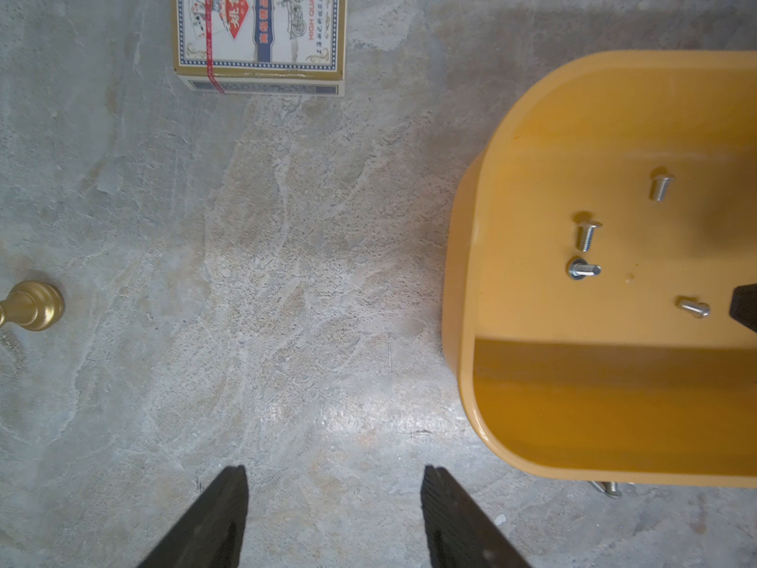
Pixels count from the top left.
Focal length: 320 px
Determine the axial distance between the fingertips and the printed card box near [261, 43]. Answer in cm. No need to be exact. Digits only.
13

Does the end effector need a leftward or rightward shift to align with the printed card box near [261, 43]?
left

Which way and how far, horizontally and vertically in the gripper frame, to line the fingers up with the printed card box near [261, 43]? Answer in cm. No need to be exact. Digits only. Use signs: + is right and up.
-4, 12

